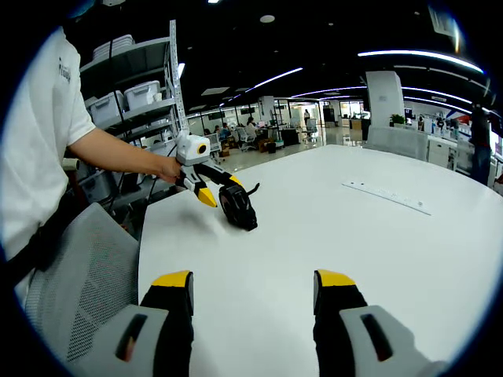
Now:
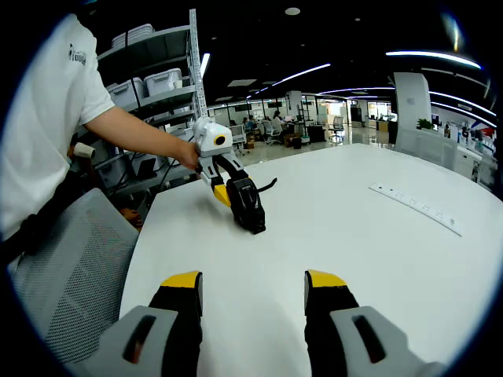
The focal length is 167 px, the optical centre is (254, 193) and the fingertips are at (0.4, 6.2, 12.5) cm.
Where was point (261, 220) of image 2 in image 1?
[253, 218]
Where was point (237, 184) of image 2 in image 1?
[230, 191]
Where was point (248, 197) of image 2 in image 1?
[241, 200]
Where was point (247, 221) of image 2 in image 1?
[242, 220]
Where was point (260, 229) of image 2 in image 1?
[253, 226]
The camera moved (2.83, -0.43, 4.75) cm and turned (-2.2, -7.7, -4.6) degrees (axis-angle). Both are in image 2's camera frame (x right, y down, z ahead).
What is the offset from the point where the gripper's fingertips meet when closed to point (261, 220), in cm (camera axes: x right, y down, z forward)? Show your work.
Same point in image 1: (253, 218)
Lens distortion: small
With the camera's turn undone = (253, 218) rotated by (2.2, 7.7, 4.6) degrees = (274, 212)
Disparity in x = 274 - 261 = 13 px
Pixels from centre = 274 - 254 = 20 px
Depth = (focal length * move right - pixels from centre * move ahead) / disparity = (167 * 2.83 - 20 * 4.75) / 13 = (472.61 - 95) / 13 = 377.61 / 13 = 29.0 cm
Right of the camera = (x - centre x) * depth / focal length = (261 - 254) * 29.0 / 167 = 1.2 cm
Down from the camera = (y - centre y) * depth / focal length = (220 - 193) * 29.0 / 167 = 4.7 cm
Offset = (right, down, depth) - fingertips = (1.2, 4.7, 29.0) - (0.4, 6.2, 12.5) = (0.8, -1.5, 16.5) cm
If I closed now, would that point be between the fingertips? no
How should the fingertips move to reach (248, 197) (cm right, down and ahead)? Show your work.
Same point in image 1: (241, 200)
Lens distortion: small
With the camera's turn undone = (241, 200) rotated by (2.2, 7.7, 4.6) degrees = (263, 193)
Disparity in x = 263 - 248 = 15 px
Pixels from centre = 263 - 254 = 9 px
Depth = (focal length * move right - pixels from centre * move ahead) / disparity = (167 * 2.83 - 9 * 4.75) / 15 = (472.61 - 42.75) / 15 = 429.86 / 15 = 28.7 cm
Right of the camera = (x - centre x) * depth / focal length = (248 - 254) * 28.7 / 167 = -1.0 cm
Down from the camera = (y - centre y) * depth / focal length = (197 - 193) * 28.7 / 167 = 0.7 cm
Offset = (right, down, depth) - fingertips = (-1.0, 0.7, 28.7) - (0.4, 6.2, 12.5) = (-1.4, -5.5, 16.2) cm
If I closed now, would that point be between the fingertips? no
